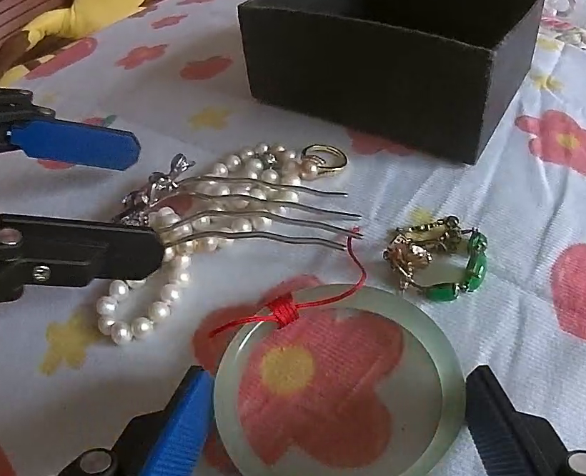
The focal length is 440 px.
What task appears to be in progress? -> Handling or sorting jewelry.
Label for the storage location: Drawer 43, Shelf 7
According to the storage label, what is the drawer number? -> The label gives the drawer number as 43.
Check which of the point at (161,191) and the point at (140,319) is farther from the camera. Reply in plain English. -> Of the point at (161,191) and the point at (140,319), the camera is farther from the point at (161,191).
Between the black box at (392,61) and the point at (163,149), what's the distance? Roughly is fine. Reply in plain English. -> The direct distance between the black box at (392,61) and the point at (163,149) works out to 12 centimeters.
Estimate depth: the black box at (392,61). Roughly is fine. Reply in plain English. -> The scene depth at the black box at (392,61) is 17 centimeters.
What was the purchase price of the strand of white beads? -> The price of the beads cannot be determined from the photo.
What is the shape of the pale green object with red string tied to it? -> A round ring.
